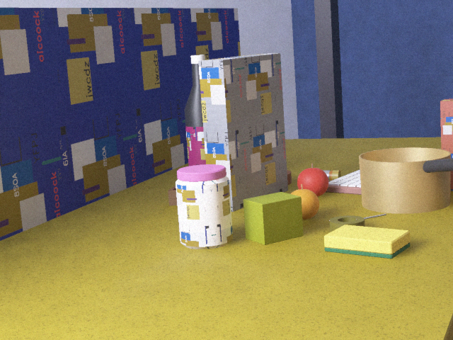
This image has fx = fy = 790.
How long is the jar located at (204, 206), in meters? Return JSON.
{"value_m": 0.14}

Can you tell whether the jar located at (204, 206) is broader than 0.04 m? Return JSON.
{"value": true}

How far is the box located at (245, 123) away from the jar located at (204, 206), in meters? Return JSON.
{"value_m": 0.34}

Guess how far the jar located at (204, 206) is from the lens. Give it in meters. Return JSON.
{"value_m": 1.27}

